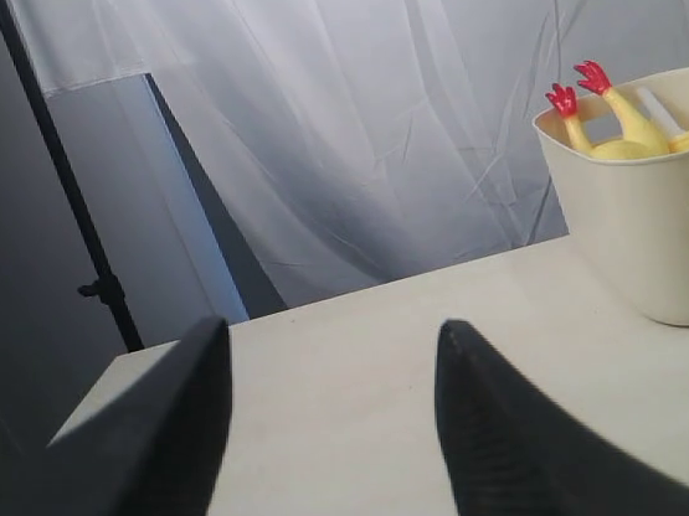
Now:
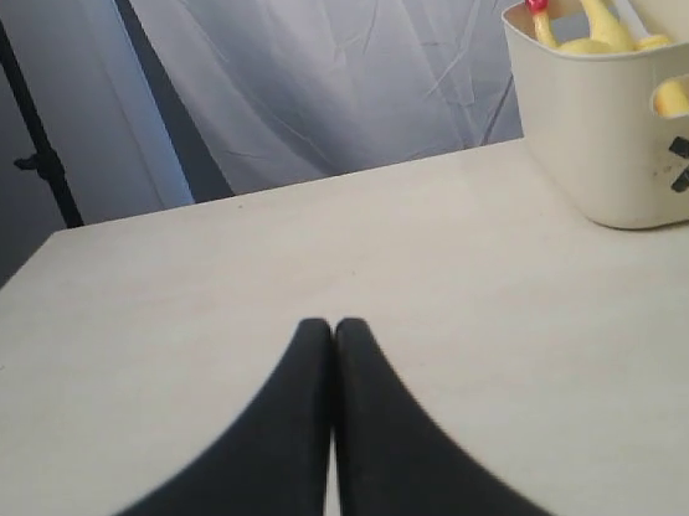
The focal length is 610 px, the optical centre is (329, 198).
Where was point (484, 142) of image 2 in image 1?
[531, 240]
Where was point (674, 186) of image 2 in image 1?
out of view
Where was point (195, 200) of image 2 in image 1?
[249, 315]
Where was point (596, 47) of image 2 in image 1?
[630, 148]
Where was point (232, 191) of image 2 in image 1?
[285, 303]
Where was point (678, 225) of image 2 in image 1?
out of view
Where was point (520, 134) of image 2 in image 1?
[566, 231]
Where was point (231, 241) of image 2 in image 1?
[287, 357]
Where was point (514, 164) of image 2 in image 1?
[564, 263]
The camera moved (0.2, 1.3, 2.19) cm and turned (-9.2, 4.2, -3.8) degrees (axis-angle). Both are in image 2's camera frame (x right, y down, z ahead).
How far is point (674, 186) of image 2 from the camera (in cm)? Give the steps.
In image 1: out of view, so can't triangulate
Estimated depth ≈ 46.5 cm
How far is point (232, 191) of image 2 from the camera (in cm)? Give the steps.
In image 1: (285, 303)
Lens distortion: small
Without the rotation = (285, 303) rotated by (9.2, -4.2, 3.8) degrees = (237, 200)
Shift in y = 200 - 191 = 9 px, too small to triangulate
Estimated depth ≈ 105.4 cm
